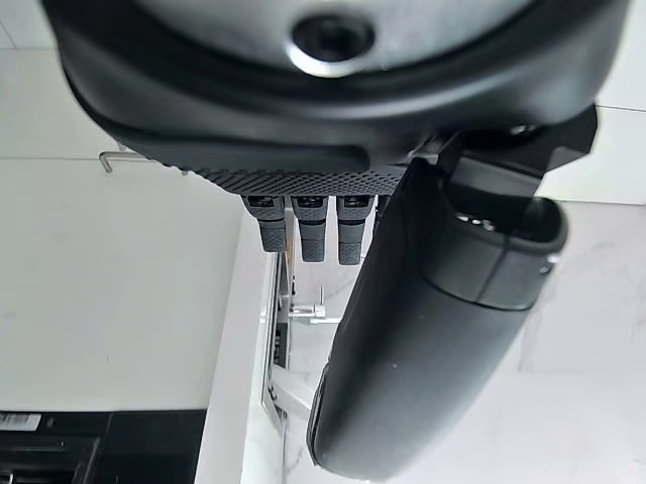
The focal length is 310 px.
Where along the depth axis is the spot at pixel x=587, y=444, counting from the camera? 27.6 inches.
Where along the depth axis is the spot at pixel x=593, y=59, counting from the camera? 1.8 inches.
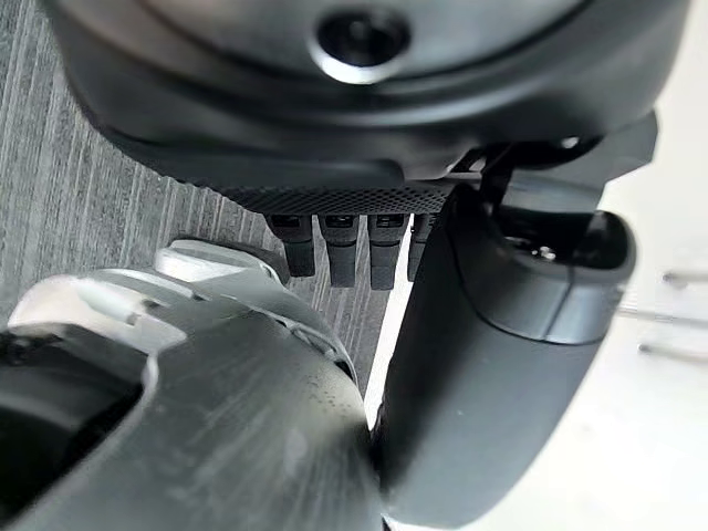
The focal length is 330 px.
Where along the depth axis is the spot at pixel x=497, y=107, counting from the camera? 1.8 inches.
Where along the depth axis is the spot at pixel x=39, y=32, counting from the camera? 15.7 inches.
